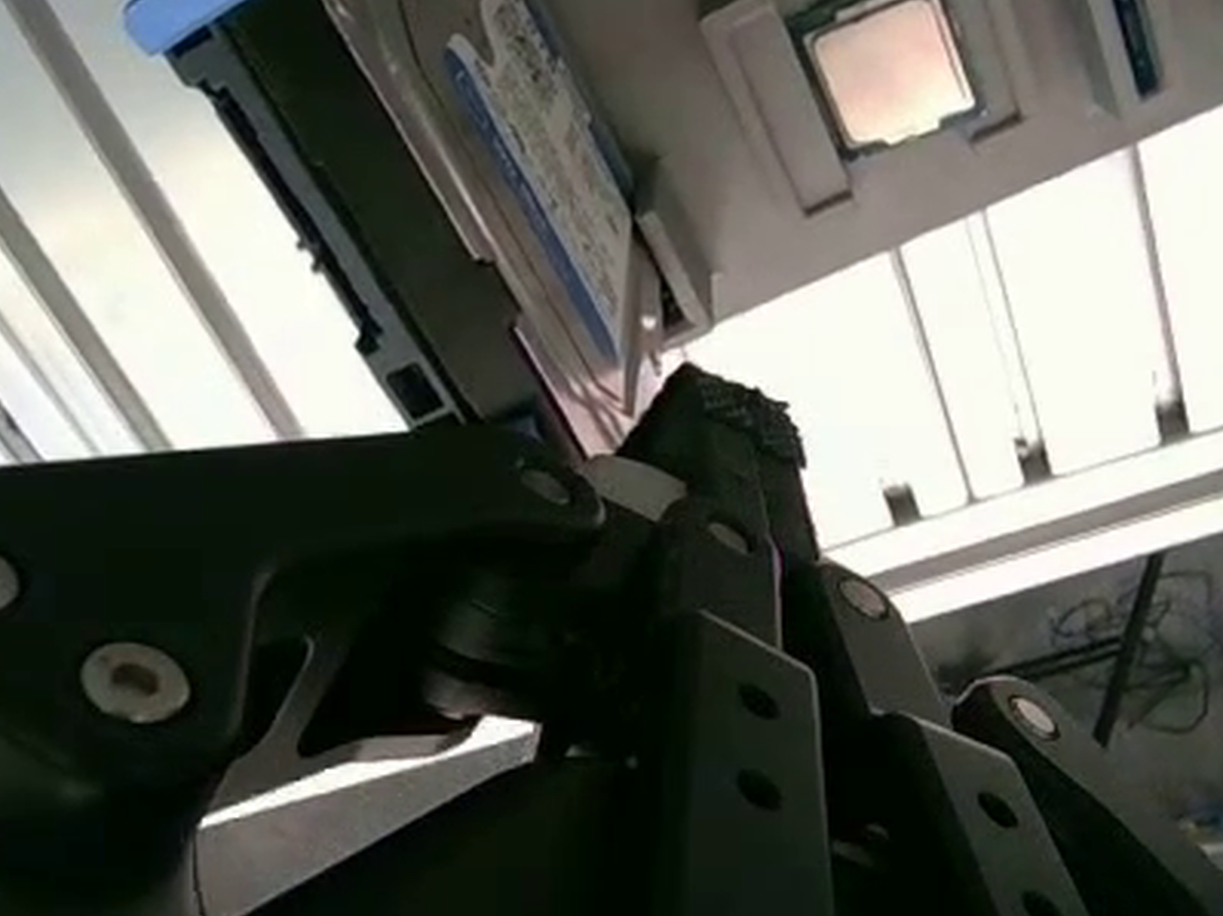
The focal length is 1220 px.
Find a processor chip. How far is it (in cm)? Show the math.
Position in the image: (884, 62)
Edges: (862, 0), (919, 136)
Size in pixels = sqrt((919 - 862)**2 + (136 - 0)**2) = 147 px
Actual size ~ 3.4 cm
Depth = focal length * actual size / size in pixels = 1220 * 3.4 / 147 = 28.2 cm
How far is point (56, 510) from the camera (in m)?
0.081
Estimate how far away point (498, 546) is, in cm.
10.5
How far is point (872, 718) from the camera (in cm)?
10.6
